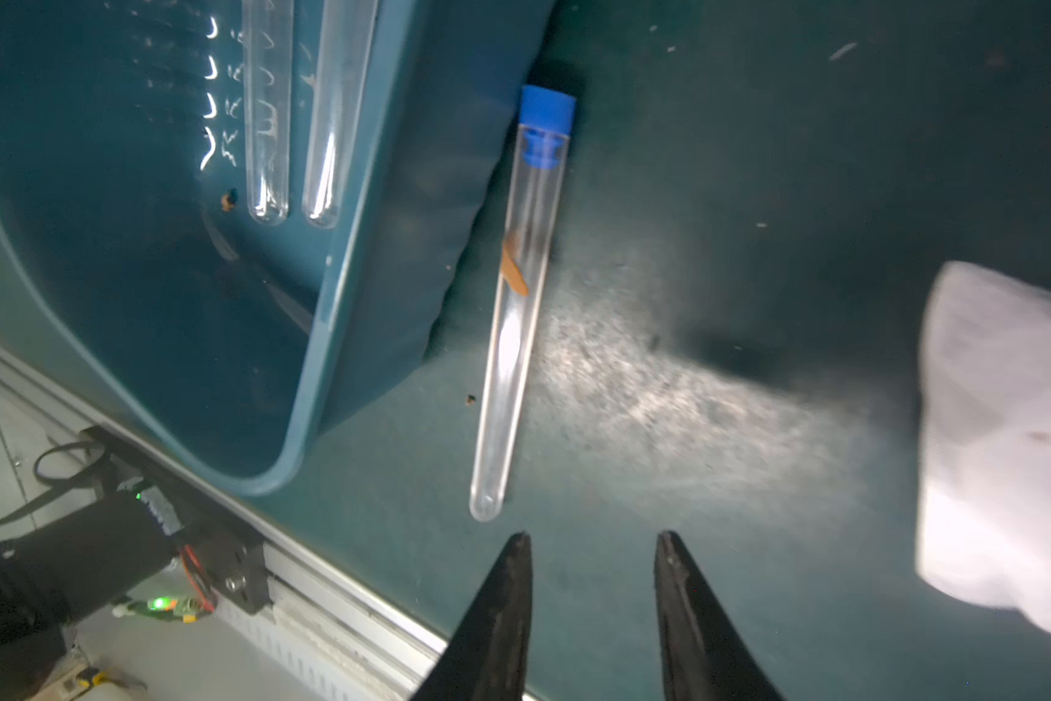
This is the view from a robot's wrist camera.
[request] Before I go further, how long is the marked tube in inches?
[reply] 6.7
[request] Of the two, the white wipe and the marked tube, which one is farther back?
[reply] marked tube
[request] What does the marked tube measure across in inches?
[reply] 0.7
